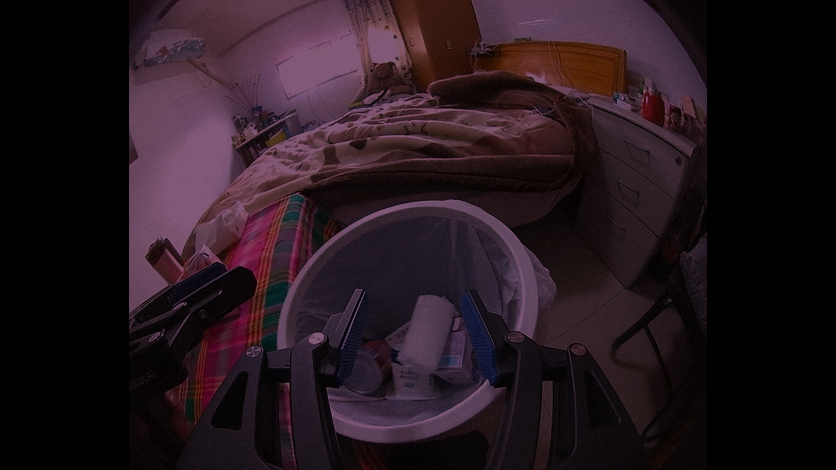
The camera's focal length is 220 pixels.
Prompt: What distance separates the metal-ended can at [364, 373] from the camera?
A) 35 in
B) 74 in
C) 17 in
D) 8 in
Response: D) 8 in

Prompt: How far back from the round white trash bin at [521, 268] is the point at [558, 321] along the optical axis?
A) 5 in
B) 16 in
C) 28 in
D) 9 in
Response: B) 16 in

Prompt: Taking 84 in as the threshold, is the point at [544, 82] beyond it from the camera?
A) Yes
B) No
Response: B) No

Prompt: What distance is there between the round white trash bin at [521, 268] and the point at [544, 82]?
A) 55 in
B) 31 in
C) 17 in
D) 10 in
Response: A) 55 in

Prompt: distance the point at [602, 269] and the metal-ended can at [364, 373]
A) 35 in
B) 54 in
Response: A) 35 in

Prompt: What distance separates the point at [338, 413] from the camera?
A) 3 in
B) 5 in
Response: B) 5 in

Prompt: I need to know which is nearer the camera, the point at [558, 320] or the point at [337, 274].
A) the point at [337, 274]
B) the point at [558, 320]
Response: A) the point at [337, 274]

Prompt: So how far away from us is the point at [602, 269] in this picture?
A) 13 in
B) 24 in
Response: B) 24 in

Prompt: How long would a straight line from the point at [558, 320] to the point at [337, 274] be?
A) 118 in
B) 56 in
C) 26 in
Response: C) 26 in

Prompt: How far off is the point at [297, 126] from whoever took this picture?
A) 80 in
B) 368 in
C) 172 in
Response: A) 80 in

